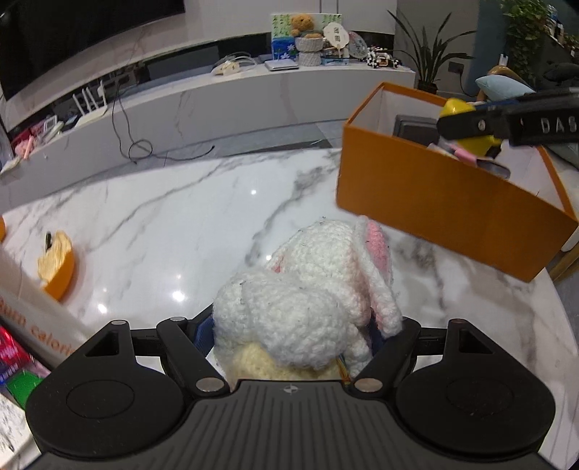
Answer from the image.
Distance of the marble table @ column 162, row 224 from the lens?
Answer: 13 in
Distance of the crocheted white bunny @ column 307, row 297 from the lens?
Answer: 3 in
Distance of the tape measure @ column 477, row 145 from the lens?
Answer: 5 in
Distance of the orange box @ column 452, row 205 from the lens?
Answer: 10 in
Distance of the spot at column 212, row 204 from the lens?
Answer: 14 in
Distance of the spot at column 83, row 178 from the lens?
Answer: 46 in
